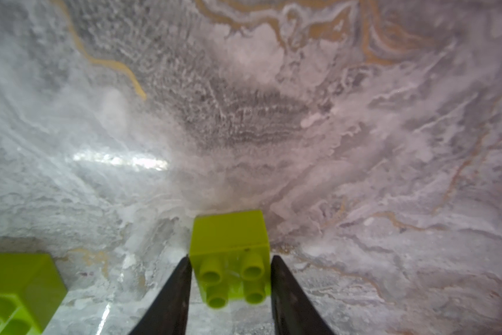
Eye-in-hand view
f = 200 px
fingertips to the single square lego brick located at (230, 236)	2.2 cm
